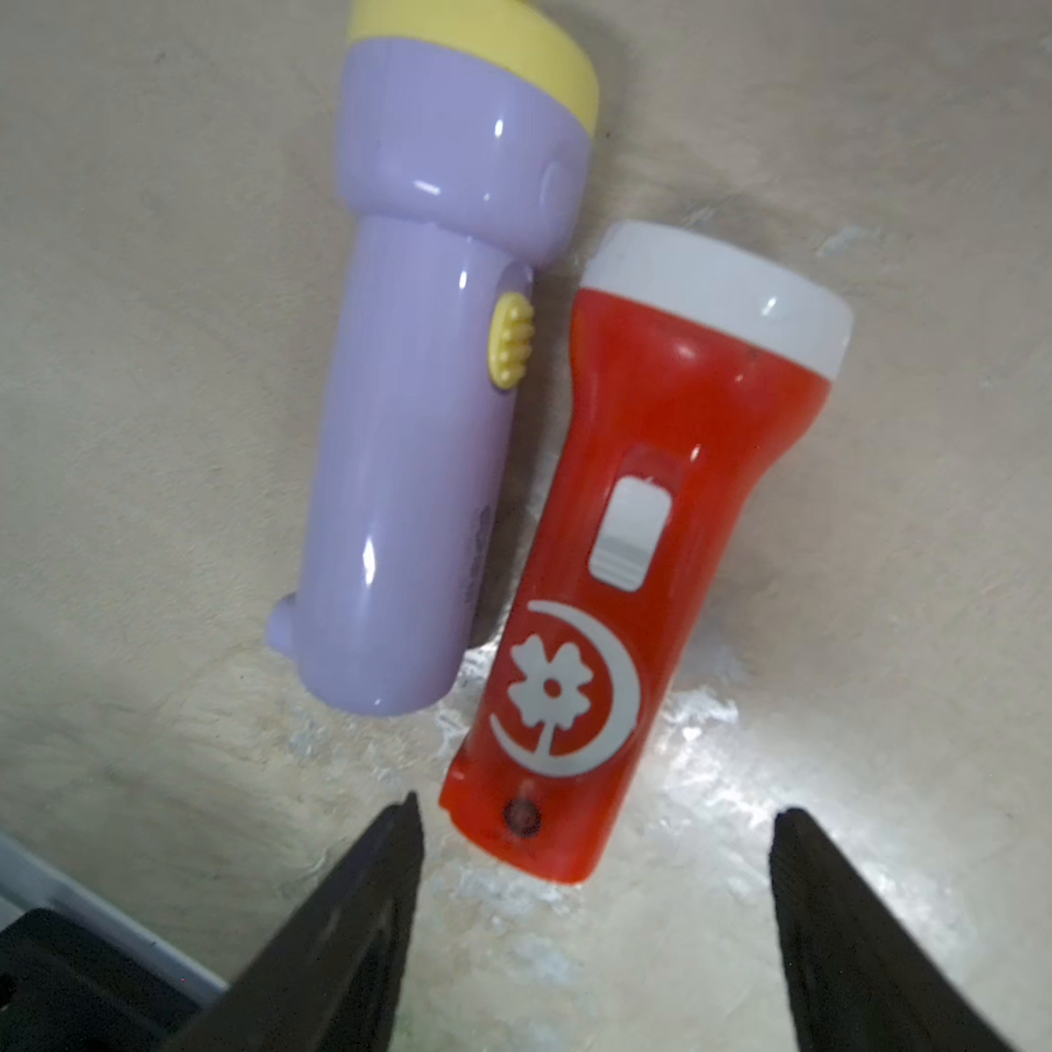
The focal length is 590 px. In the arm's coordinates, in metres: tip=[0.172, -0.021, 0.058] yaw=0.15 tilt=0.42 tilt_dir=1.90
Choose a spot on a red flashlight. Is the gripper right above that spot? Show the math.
Red flashlight: at (706, 337)
Where the gripper would land: (610, 794)
Offset right in the picture ≈ 0.016 m
Offset up in the picture ≈ 0.074 m
Picture right, in the arm's axes = (cos(yaw), sin(yaw)) = (cos(0.15), sin(0.15)) = (0.989, 0.149)
Picture up, in the arm's axes = (-sin(yaw), cos(yaw)) = (-0.149, 0.989)
Move = offset right * picture right + offset up * picture up = 0.016 * (0.989, 0.149) + 0.074 * (-0.149, 0.989) = (0.005, 0.076) m
Goal = tip + move = (0.172, -0.021) + (0.005, 0.076) = (0.177, 0.055) m
Length of the move = sqrt(0.005^2 + 0.076^2) = 0.076 m
Lined up (within 0.02 m)? 0.076 >= 0.02, so no
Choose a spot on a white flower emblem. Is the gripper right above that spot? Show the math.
White flower emblem: at (559, 673)
Where the gripper would land: (610, 794)
Offset right in the picture ≈ -0.009 m
Offset up in the picture ≈ 0.022 m
Picture right, in the arm's axes = (cos(yaw), sin(yaw)) = (cos(0.15), sin(0.15)) = (0.989, 0.149)
Picture up, in the arm's axes = (-sin(yaw), cos(yaw)) = (-0.149, 0.989)
Move = offset right * picture right + offset up * picture up = -0.009 * (0.989, 0.149) + 0.022 * (-0.149, 0.989) = (-0.012, 0.020) m
Goal = tip + move = (0.172, -0.021) + (-0.012, 0.020) = (0.160, -0.001) m
Length of the move = sqrt((-0.012)^2 + 0.020^2) = 0.023 m
Lined up (within 0.02 m)? 0.023 >= 0.02, so no
